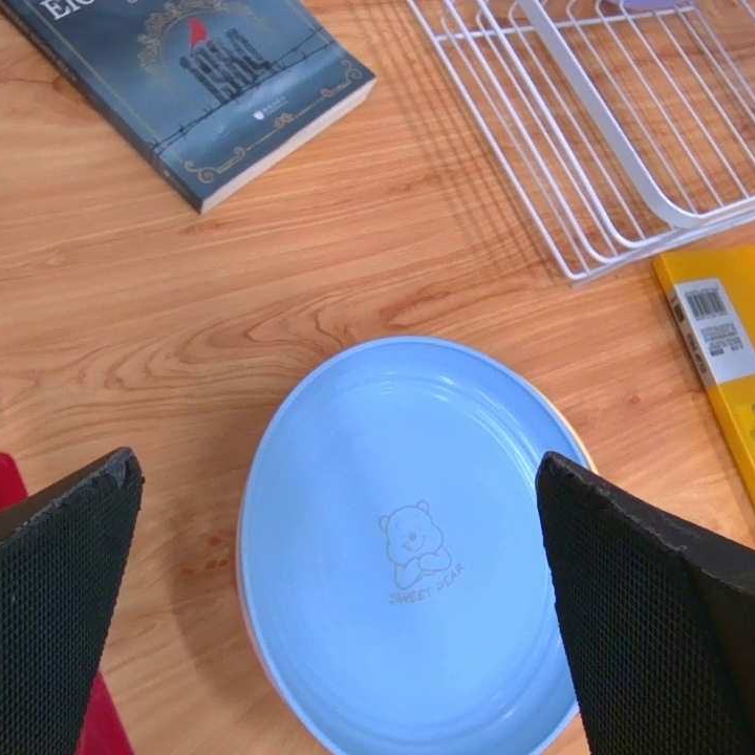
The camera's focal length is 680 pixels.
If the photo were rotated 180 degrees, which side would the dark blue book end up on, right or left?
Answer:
right
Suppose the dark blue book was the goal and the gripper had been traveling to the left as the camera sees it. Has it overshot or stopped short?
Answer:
stopped short
